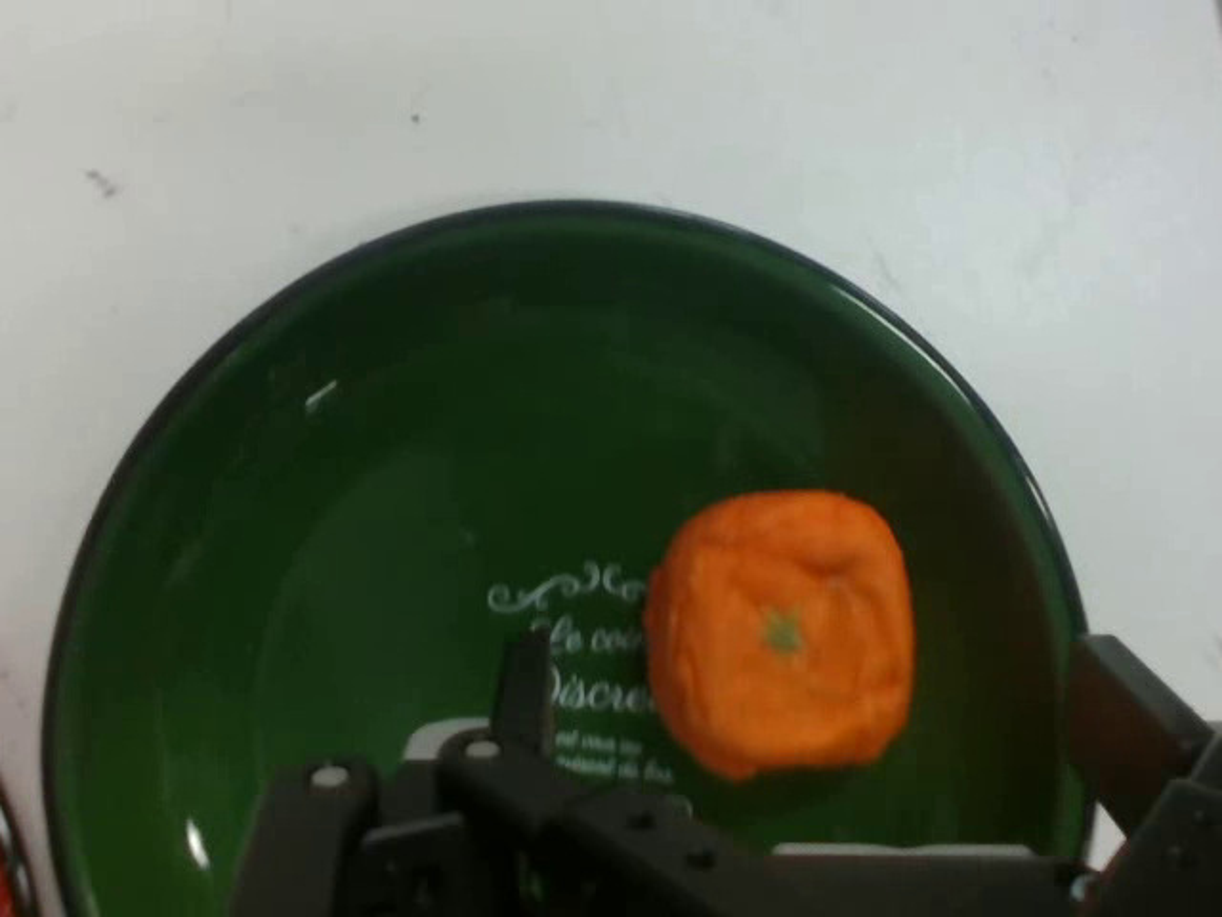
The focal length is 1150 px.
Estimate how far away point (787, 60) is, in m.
0.299
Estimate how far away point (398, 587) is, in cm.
28.1
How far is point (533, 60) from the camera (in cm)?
30.3
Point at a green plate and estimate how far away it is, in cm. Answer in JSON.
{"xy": [447, 449], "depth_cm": 28.4}
